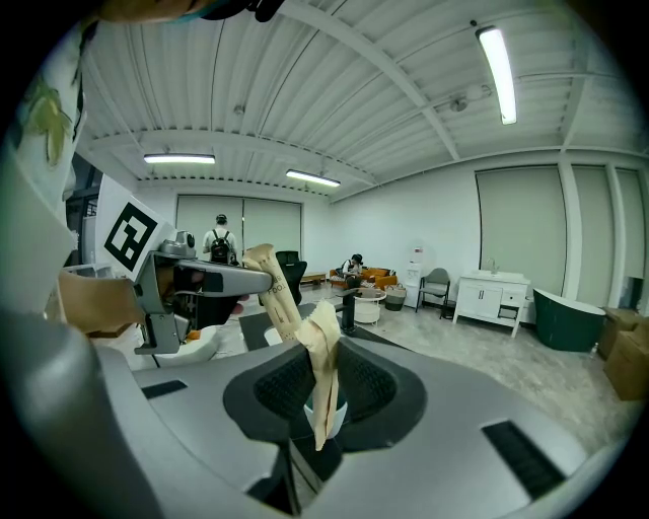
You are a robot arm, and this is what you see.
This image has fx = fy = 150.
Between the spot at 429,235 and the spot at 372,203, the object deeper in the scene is the spot at 372,203.
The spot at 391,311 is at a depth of 2.83m.
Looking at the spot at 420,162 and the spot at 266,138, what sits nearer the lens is the spot at 266,138.
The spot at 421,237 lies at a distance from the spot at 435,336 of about 2.09m.
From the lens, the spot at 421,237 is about 3.06m away.
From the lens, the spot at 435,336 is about 1.82m away.
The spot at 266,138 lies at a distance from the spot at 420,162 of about 3.12m.
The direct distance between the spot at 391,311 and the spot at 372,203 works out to 2.95m.
